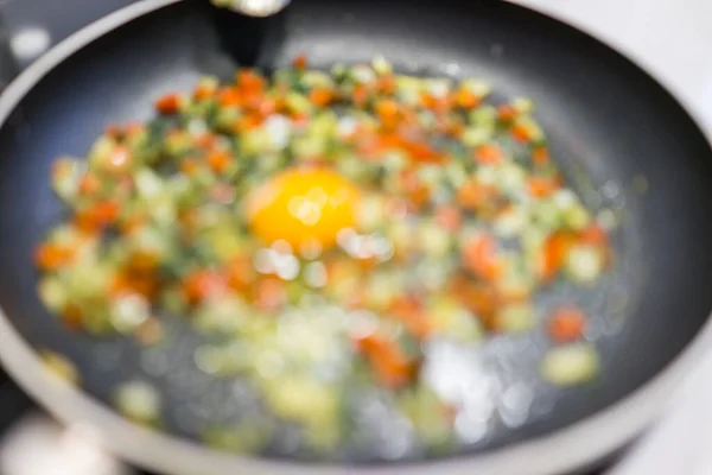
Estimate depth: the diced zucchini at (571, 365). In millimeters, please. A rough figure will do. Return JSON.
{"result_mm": 344}
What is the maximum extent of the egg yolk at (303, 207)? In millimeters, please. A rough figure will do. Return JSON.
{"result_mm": 36}
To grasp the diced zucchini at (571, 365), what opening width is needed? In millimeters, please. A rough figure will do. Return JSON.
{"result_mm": 11}
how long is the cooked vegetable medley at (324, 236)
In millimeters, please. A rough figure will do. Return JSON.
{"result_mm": 178}
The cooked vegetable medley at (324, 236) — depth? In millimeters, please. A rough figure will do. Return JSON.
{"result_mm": 370}
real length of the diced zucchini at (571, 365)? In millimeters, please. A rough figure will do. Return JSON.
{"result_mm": 17}
